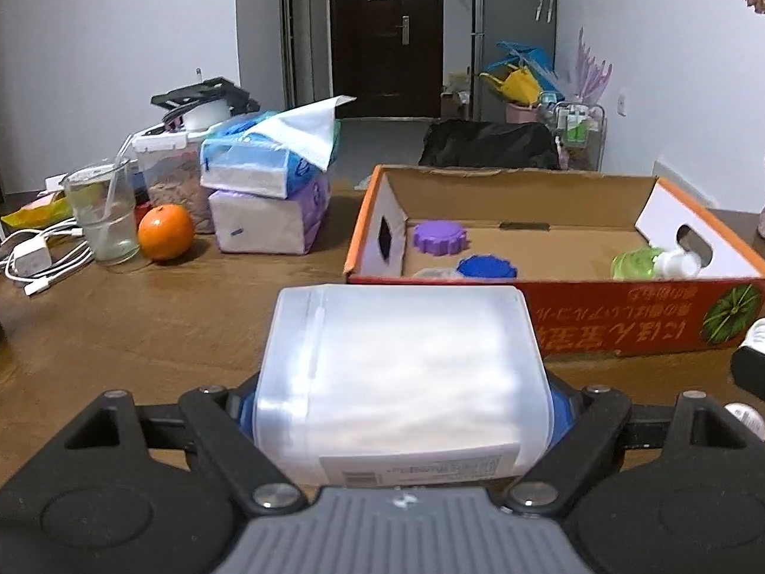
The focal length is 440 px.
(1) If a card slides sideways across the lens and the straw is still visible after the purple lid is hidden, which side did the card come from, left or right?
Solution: Right
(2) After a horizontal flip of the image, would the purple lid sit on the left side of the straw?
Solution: Yes
